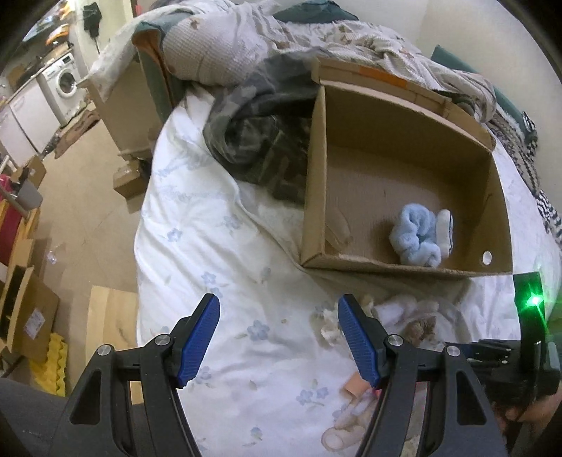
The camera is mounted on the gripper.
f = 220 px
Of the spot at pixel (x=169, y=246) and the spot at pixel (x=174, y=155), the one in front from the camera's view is the spot at pixel (x=169, y=246).
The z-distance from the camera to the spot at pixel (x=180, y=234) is 24 centimetres.
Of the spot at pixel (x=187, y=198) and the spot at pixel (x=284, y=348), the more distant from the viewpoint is the spot at pixel (x=187, y=198).
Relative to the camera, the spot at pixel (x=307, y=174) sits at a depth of 26 centimetres.
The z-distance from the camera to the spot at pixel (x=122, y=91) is 45 centimetres.
